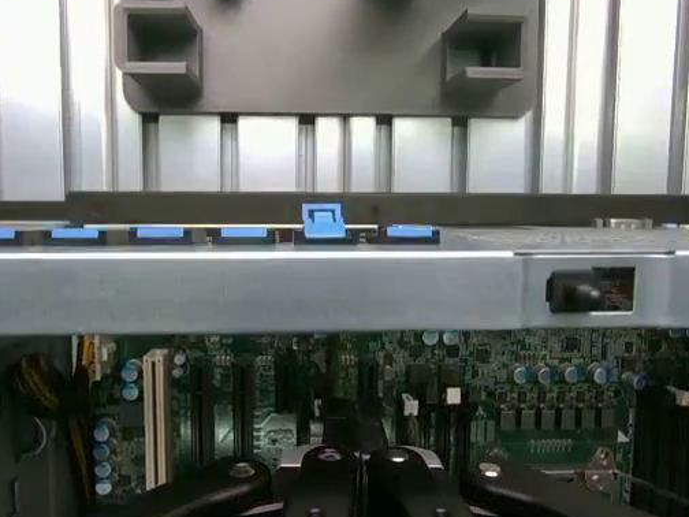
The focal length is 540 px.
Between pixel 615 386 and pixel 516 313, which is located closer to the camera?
pixel 516 313

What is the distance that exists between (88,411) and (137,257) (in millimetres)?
184

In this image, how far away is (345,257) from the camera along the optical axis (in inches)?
4.42

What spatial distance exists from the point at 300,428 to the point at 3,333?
0.183 meters

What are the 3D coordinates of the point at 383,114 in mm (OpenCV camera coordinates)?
(20, -74, 277)

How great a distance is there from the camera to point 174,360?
0.838ft

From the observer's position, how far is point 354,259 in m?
0.113

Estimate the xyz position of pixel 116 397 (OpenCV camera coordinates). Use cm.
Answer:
(-11.2, 6.8, 26.0)

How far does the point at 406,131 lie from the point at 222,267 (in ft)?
0.630

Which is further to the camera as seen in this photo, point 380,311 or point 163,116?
point 163,116

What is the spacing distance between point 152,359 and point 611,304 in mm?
201

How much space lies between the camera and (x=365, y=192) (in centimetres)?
28.1

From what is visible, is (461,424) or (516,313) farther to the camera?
(461,424)

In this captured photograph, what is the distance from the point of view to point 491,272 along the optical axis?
0.378ft

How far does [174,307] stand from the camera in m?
0.110

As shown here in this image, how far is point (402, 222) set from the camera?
266 mm

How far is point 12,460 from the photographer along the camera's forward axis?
204mm

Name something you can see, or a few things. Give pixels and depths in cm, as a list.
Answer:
- motherboard (532, 380): 27.7 cm
